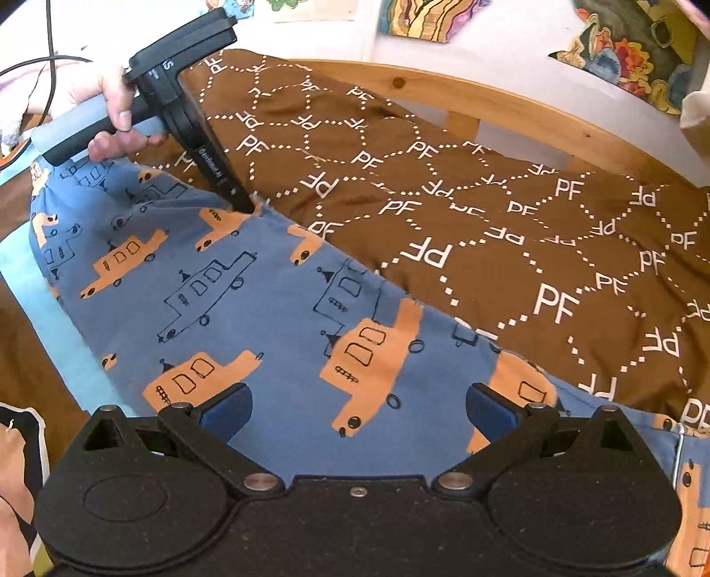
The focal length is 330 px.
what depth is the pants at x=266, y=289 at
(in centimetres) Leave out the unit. 22.8
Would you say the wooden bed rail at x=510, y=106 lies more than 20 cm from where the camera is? Yep.
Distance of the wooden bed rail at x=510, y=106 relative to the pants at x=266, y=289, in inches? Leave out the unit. 15.9
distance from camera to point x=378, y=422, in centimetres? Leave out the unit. 16.6
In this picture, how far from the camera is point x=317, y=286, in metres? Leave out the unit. 0.226
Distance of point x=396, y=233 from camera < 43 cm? Yep.
